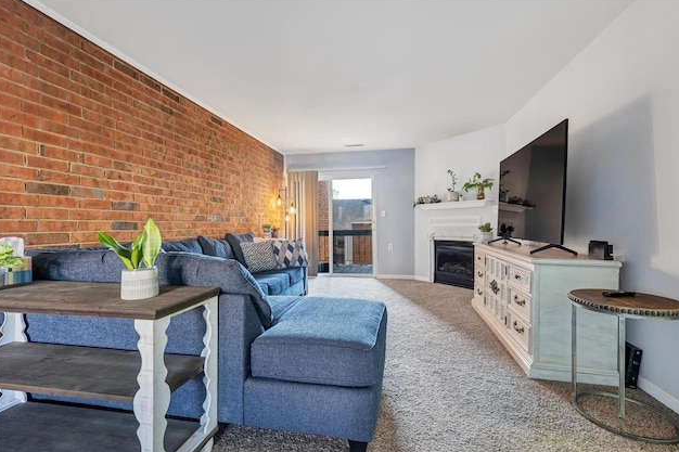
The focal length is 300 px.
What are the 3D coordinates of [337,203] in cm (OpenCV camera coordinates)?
(-3, -43, 545)

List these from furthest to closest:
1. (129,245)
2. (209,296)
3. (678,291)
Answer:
1. (129,245)
2. (678,291)
3. (209,296)

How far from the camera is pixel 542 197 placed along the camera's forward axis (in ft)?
7.22

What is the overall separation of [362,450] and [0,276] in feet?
5.54

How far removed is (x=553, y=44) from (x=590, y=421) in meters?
2.40

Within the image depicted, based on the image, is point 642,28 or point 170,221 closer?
point 642,28

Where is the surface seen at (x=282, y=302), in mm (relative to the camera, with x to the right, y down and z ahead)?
(-377, 511, 1971)

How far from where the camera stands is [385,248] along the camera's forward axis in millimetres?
5211

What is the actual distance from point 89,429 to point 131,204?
160cm

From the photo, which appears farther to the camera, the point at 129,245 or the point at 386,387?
the point at 129,245

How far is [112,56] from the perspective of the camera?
213 centimetres

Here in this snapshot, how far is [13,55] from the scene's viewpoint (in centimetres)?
158

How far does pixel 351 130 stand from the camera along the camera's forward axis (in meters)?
4.09

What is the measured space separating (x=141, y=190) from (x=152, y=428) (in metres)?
1.98

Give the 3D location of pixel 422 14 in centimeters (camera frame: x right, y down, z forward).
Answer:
(51, -130, 180)

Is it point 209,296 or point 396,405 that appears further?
point 396,405

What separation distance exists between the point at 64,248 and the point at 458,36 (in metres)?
2.87

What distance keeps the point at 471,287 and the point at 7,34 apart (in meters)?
4.86

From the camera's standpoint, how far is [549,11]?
1.78m

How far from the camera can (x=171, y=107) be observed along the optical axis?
2.71 m

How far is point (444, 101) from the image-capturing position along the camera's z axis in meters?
3.12

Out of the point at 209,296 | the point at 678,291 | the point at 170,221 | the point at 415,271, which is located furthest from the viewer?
the point at 415,271

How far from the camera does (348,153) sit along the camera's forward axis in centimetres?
530
